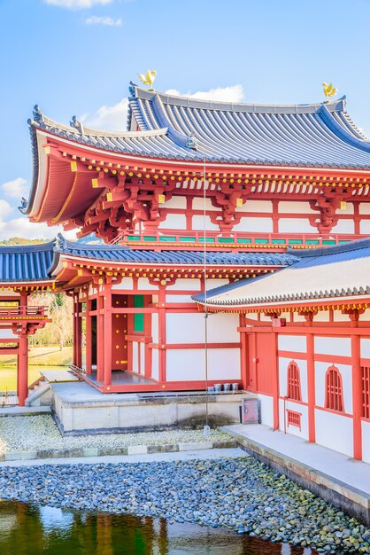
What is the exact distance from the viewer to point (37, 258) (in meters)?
20.8

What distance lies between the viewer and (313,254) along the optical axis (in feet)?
57.0

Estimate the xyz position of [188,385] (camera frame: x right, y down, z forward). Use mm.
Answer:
(110, 2977, 16953)

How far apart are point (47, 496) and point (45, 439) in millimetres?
3855

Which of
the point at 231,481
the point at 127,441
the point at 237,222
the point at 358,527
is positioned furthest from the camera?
the point at 237,222

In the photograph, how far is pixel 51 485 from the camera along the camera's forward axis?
12.1 metres

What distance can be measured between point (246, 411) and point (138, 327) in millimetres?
5379

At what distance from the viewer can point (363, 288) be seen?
979cm

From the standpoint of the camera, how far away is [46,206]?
2194 cm

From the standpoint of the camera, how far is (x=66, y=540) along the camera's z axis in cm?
983

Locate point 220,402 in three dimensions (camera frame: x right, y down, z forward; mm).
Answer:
(957, 3322, 16359)

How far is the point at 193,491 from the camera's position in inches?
458

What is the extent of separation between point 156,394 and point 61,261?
4307mm

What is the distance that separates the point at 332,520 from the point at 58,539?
4.41m

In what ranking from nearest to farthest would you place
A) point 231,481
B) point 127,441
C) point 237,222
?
point 231,481
point 127,441
point 237,222

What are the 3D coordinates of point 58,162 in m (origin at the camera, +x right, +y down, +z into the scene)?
(-3.51, -3.19, 17.06)

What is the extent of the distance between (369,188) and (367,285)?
407 inches

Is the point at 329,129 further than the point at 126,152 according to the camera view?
Yes

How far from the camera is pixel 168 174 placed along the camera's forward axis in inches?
680

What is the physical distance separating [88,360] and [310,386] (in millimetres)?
10376

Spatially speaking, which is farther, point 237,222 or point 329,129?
point 329,129

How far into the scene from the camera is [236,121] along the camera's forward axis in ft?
77.9
